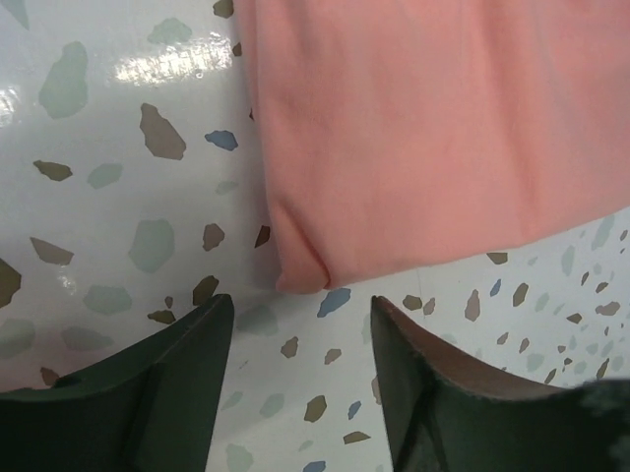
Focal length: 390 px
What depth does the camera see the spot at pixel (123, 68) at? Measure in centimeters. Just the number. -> 12.4
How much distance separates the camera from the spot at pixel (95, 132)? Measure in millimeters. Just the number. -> 126
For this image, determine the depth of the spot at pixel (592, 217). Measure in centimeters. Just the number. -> 21.1
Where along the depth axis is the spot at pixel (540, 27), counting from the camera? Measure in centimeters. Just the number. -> 17.3
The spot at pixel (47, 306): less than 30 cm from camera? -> Yes
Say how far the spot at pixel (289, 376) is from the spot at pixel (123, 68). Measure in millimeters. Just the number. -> 145
